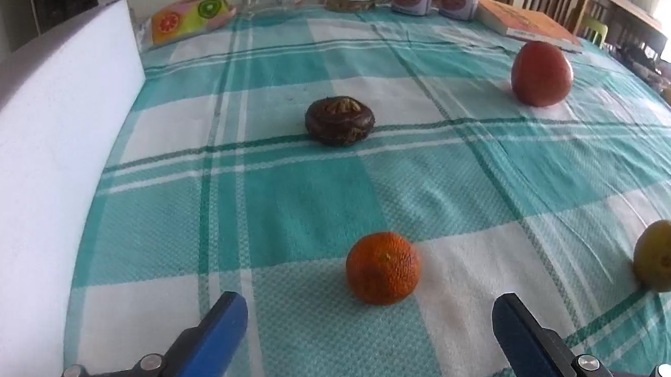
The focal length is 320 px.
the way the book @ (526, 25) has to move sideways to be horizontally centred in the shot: left.
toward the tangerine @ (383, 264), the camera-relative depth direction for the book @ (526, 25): closer
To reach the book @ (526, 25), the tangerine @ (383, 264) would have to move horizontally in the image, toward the right.
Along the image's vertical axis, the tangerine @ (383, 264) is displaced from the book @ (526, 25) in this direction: down.
